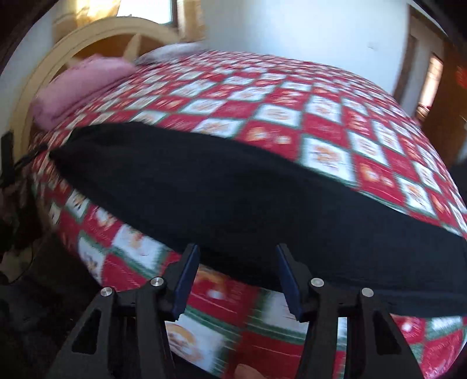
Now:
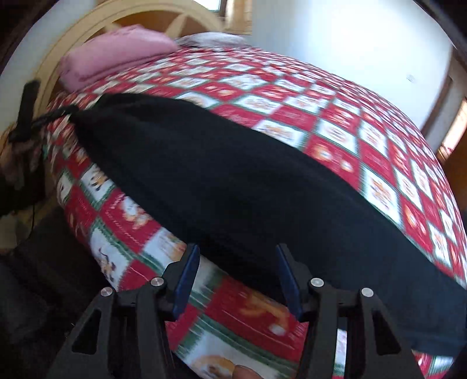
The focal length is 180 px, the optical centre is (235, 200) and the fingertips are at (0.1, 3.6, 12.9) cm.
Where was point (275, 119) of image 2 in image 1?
[215, 116]
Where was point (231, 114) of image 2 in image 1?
[175, 123]
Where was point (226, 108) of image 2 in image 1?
[171, 118]
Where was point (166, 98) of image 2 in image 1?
[122, 123]
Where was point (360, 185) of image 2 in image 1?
[297, 154]
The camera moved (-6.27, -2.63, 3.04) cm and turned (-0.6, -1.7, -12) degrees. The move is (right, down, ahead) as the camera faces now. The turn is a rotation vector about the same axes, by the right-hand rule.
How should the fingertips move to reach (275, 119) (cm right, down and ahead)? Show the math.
Same point in image 1: (215, 116)
Lens distortion: too large to triangulate
Depth by eye ≈ 28.1 cm
Right of the camera ≈ 6.8 cm
Down from the camera ≈ -13.9 cm
From the fingertips = (right, down, depth) - fingertips = (6.8, -13.9, 28.1) - (0.1, 3.6, 12.9) = (6.7, -17.5, 15.2) cm
Would closing now pinch that exact spot? no
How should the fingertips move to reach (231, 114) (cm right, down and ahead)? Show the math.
Same point in image 1: (175, 123)
Lens distortion: too large to triangulate
Depth by eye ≈ 27.4 cm
Right of the camera ≈ -0.7 cm
Down from the camera ≈ -14.3 cm
From the fingertips = (right, down, depth) - fingertips = (-0.7, -14.3, 27.4) - (0.1, 3.6, 12.9) = (-0.8, -17.9, 14.5) cm
Would closing now pinch that exact spot? no
